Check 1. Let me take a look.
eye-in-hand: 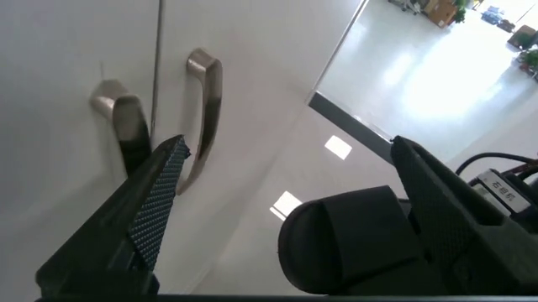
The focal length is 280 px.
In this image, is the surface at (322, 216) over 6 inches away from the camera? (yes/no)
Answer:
yes
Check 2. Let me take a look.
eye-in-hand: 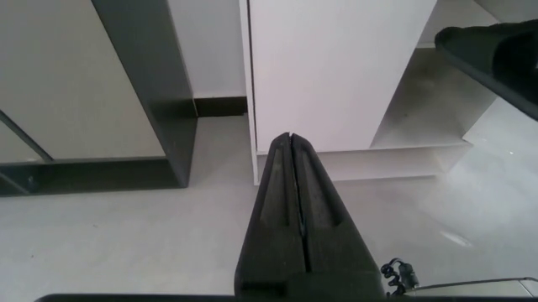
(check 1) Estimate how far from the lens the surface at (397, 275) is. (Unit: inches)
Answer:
~9.5 inches
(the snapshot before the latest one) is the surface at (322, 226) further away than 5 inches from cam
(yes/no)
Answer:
yes
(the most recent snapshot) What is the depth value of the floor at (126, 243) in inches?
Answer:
~23.2 inches
